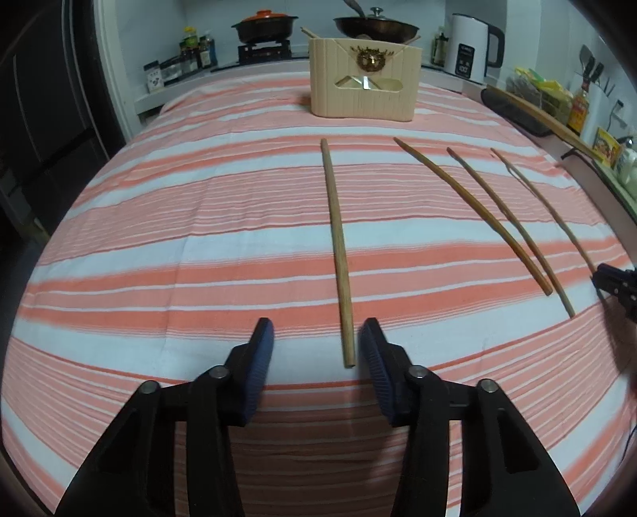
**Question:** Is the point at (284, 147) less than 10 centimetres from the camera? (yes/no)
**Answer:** No

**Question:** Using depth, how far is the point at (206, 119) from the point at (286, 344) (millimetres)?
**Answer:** 381

